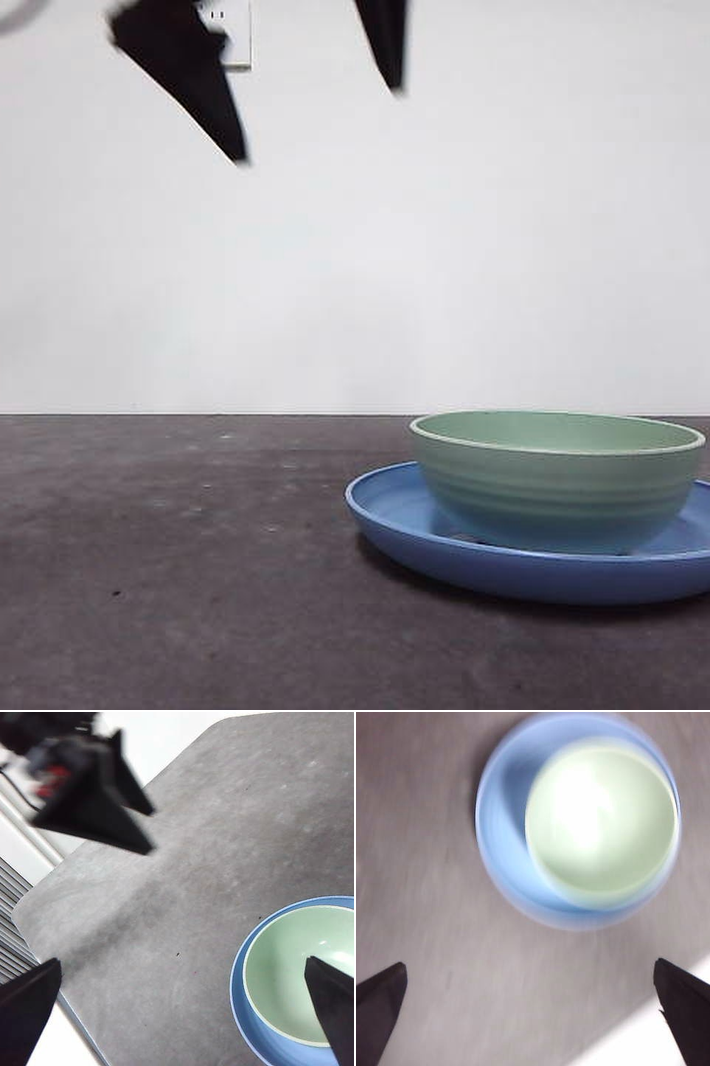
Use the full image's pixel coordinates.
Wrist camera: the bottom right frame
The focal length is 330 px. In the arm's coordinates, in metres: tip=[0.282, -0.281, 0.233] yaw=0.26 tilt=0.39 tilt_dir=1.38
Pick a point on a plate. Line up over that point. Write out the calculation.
Plate: pixel (501, 822)
Spot straight below the gripper: (495, 918)
Gap right in the image ≈ 0.005 m
Gap up in the image ≈ 0.091 m
Image right, in the arm's axes = (cos(yaw), sin(yaw)) = (cos(0.26), sin(0.26)) = (0.966, 0.257)
Image up, in the arm's axes = (-sin(yaw), cos(yaw)) = (-0.257, 0.966)
Move = gap right · image right + gap up · image up = 0.005 · (0.966, 0.257) + 0.091 · (-0.257, 0.966) = (-0.019, 0.089) m
Goal = tip + move = (0.282, -0.281) + (-0.019, 0.089) = (0.263, -0.192) m
Length of the move = √((-0.019)² + 0.089²) = 0.091 m
Lined up already (within 0.02 m)? 0.091 ≥ 0.02, so no
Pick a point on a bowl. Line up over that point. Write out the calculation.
Bowl: pixel (602, 819)
Spot straight below the gripper: (495, 918)
Gap right in the image ≈ 0.106 m
Gap up in the image ≈ 0.097 m
Image right, in the arm's axes = (cos(yaw), sin(yaw)) = (cos(0.26), sin(0.26)) = (0.966, 0.257)
Image up, in the arm's axes = (-sin(yaw), cos(yaw)) = (-0.257, 0.966)
Move = gap right · image right + gap up · image up = 0.106 · (0.966, 0.257) + 0.097 · (-0.257, 0.966) = (0.077, 0.121) m
Goal = tip + move = (0.282, -0.281) + (0.077, 0.121) = (0.359, -0.160) m
Length of the move = √(0.077² + 0.121²) = 0.143 m
Lined up already (within 0.02 m)? 0.143 ≥ 0.02, so no
